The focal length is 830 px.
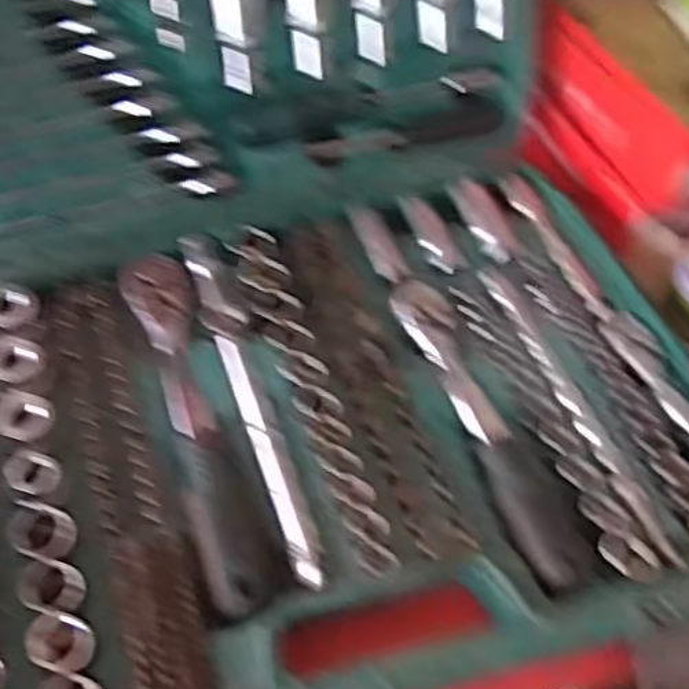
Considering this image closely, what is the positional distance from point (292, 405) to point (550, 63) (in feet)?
1.084

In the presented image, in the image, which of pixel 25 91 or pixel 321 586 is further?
pixel 25 91

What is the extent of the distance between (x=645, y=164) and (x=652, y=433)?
0.665ft

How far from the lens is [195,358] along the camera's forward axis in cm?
51.9

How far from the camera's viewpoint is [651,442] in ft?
1.666

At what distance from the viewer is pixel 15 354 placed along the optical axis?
490 mm

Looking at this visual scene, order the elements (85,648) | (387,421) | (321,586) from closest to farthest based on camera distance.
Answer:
(85,648)
(321,586)
(387,421)

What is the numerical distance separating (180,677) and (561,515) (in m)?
0.219

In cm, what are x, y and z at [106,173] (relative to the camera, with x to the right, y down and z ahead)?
(-16.2, -11.6, 54.9)

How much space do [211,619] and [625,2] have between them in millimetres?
515

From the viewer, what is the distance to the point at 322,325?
0.531 m

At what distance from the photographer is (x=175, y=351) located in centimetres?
51.9

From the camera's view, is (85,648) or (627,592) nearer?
(85,648)

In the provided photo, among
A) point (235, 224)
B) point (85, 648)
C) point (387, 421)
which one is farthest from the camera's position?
point (235, 224)

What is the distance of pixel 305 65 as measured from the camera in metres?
0.575

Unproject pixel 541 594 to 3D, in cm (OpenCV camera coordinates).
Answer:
(9.5, 12.7, 44.8)

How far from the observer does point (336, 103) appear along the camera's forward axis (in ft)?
1.951

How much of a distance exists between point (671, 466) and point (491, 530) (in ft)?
0.351

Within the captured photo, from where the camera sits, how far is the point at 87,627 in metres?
0.407

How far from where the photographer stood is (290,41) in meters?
0.565

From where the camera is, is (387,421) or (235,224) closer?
(387,421)

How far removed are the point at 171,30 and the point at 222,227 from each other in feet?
0.433

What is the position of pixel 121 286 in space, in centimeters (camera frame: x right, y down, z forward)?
(-14.8, -3.8, 53.7)
